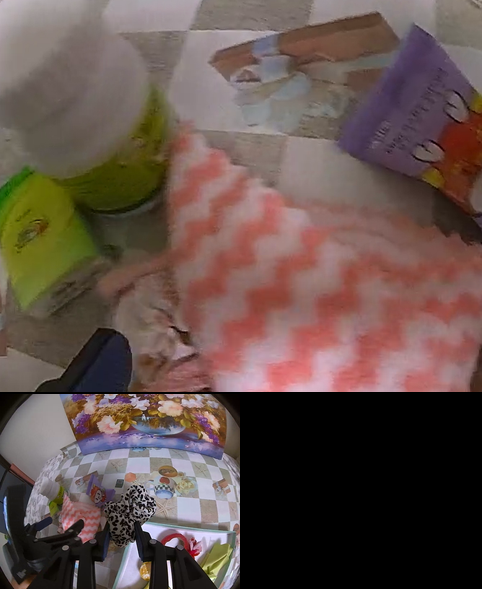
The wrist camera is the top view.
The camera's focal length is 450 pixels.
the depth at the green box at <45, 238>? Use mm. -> About 180mm
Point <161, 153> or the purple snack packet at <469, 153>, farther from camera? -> Point <161, 153>
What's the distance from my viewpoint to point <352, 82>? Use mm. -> About 199mm
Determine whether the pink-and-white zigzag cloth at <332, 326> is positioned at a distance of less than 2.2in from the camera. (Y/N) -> N
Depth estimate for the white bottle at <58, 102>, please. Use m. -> About 0.121m
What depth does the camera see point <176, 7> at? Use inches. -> About 9.6in
